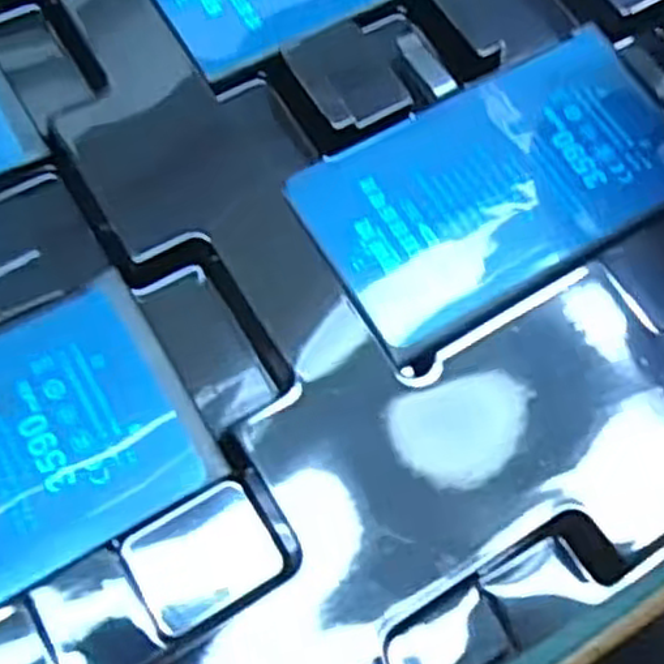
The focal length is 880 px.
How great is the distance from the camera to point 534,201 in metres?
0.186

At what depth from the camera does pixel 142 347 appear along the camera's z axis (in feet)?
0.535

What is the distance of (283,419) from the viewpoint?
0.169 metres

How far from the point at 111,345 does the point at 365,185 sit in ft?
0.202

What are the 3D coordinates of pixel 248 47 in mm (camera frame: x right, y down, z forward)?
(-18, -63, 190)

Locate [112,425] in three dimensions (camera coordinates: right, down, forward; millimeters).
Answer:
(-39, 17, 157)

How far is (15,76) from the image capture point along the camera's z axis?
0.181 metres

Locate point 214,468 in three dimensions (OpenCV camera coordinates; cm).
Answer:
(-2.1, 2.4, 15.8)

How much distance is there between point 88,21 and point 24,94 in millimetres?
21

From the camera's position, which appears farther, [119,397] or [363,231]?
[363,231]

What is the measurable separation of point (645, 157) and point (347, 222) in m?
0.068

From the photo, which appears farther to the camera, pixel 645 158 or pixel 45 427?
pixel 645 158

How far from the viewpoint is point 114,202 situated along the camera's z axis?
6.61 inches

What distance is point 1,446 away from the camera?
15.2 centimetres

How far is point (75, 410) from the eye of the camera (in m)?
0.156

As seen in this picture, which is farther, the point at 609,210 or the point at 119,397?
the point at 609,210

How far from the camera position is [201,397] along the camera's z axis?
0.539 feet

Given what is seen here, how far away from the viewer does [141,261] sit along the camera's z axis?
0.165 meters

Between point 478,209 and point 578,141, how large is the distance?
2.9 cm

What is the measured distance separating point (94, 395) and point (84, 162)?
0.047 m

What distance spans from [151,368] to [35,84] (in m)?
0.071
